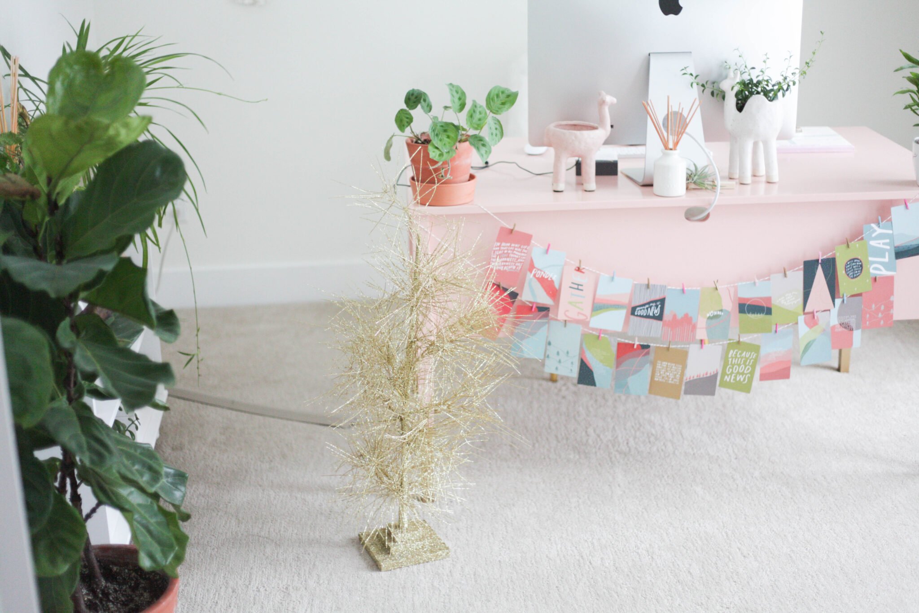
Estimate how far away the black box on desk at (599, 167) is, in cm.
205.5
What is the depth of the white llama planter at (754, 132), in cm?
193.5
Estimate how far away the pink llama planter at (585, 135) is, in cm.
188.7
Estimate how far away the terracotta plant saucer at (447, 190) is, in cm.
184.1
